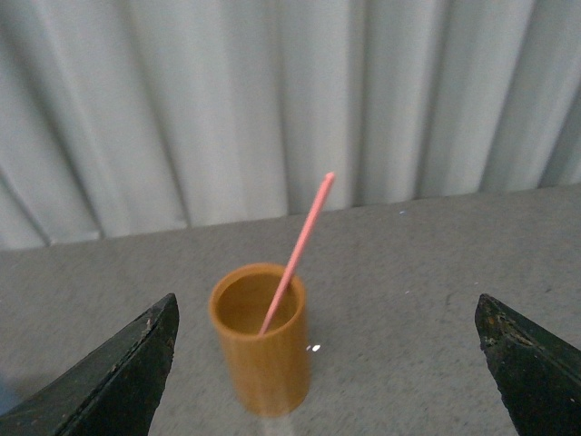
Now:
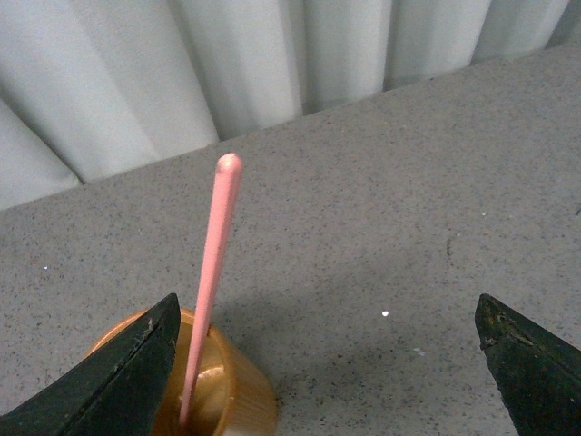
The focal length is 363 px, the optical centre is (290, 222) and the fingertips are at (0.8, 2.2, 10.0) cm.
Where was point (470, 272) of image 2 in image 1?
[462, 317]
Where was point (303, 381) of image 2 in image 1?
[331, 367]
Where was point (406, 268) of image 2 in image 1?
[414, 308]
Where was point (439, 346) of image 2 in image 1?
[434, 359]
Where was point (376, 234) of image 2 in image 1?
[395, 285]
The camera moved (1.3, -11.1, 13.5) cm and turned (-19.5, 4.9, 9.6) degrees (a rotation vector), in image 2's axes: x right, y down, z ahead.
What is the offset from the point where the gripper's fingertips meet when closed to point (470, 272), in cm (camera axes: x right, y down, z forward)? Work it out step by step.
Same point in image 1: (462, 317)
Lens distortion: small
Without the rotation = (462, 317) rotated by (19.5, -4.9, -9.6) degrees = (425, 165)
Disparity in y = 165 - 272 = -107 px
Pixels from centre = 165 - 222 = -57 px
Depth = (focal length * move down - pixels from centre * move ahead) / disparity = (363 * (-11.1) - (-57) * 13.5) / (-107) = (-4029.3 - (-769.5)) / (-107) = -3259.8 / (-107) = 30.5 cm
Right of the camera ~ 15.3 cm
Down from the camera ~ 4.3 cm
Offset = (right, down, depth) - fingertips = (15.3, 4.3, 30.5) - (0.8, 2.2, 10.0) = (14.5, 2.1, 20.5) cm
Would the fingertips close on that exact spot? no
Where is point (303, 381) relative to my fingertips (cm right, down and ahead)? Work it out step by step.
Same point in image 1: (331, 367)
Lens distortion: small
Without the rotation = (331, 367) rotated by (19.5, -4.9, -9.6) degrees = (310, 231)
Disparity in y = 231 - 381 = -150 px
Pixels from centre = 231 - 222 = 9 px
Depth = (focal length * move down - pixels from centre * move ahead) / disparity = (363 * (-11.1) - 9 * 13.5) / (-150) = (-4029.3 - 121.5) / (-150) = -4150.8 / (-150) = 27.7 cm
Right of the camera ~ 1.0 cm
Down from the camera ~ 12.3 cm
Offset = (right, down, depth) - fingertips = (1.0, 12.3, 27.7) - (0.8, 2.2, 10.0) = (0.2, 10.1, 17.7) cm
Would the fingertips close on that exact spot? no
